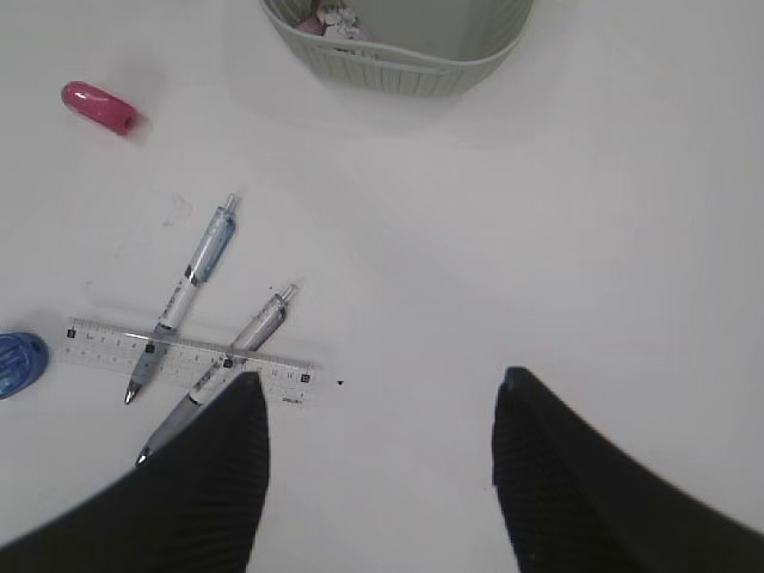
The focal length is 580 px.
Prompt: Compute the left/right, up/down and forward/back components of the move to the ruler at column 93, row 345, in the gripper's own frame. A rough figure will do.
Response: left 7 inches, down 5 inches, forward 9 inches

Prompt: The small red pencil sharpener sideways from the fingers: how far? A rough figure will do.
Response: left 6 inches

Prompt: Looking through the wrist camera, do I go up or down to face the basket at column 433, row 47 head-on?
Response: up

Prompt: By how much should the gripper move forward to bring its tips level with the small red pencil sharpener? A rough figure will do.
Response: 11 inches

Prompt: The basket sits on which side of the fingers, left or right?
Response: right

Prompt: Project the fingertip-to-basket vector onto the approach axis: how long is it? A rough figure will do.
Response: 13 inches

